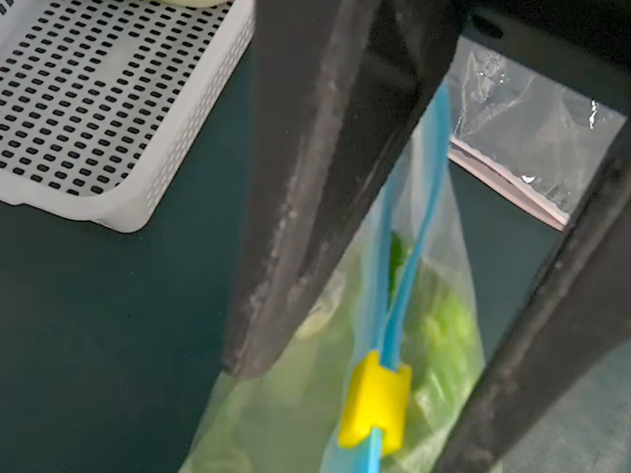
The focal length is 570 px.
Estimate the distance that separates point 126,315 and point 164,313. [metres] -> 0.027 m.
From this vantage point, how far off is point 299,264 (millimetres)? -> 93 mm.
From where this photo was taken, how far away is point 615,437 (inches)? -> 15.1 in.
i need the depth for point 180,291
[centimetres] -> 43.0 cm.
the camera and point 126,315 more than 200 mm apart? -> Yep.
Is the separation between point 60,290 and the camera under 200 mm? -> Nope.
